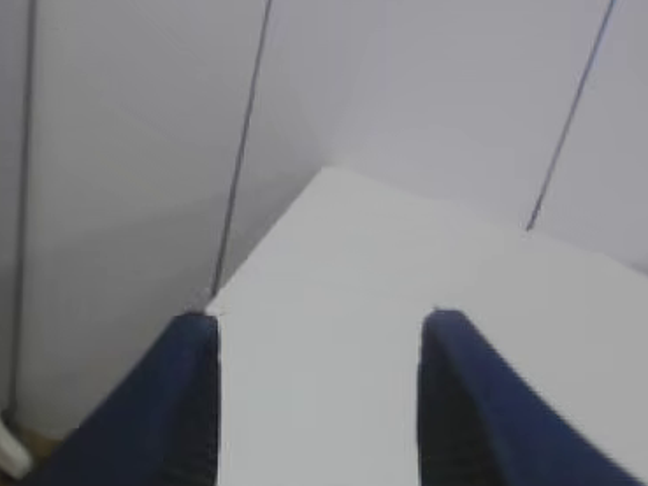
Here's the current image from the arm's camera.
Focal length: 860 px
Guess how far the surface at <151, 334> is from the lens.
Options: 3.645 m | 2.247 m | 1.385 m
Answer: 1.385 m
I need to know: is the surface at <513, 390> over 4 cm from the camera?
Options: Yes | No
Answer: Yes
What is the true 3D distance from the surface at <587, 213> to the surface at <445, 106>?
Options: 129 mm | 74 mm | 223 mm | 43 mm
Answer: 223 mm
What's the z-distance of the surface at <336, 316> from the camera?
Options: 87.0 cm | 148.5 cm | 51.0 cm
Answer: 87.0 cm
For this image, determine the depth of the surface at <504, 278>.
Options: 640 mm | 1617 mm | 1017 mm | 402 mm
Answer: 1017 mm
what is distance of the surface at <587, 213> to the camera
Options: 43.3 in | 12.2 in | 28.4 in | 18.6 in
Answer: 43.3 in
